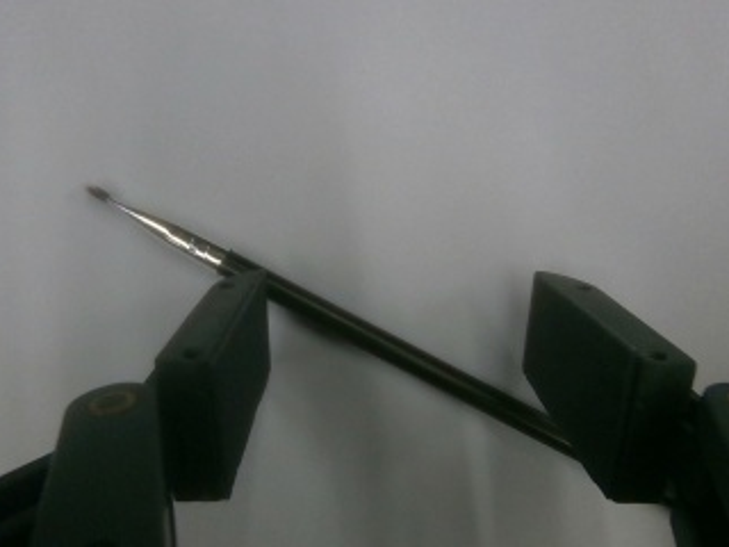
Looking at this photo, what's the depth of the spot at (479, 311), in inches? ~4.5 inches.
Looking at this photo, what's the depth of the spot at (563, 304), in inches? ~3.2 inches.
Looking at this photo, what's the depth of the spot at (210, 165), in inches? ~4.6 inches.
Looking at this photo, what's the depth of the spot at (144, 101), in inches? ~4.6 inches.
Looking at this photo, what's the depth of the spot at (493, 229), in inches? ~4.5 inches.
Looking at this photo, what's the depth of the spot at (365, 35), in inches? ~4.7 inches.
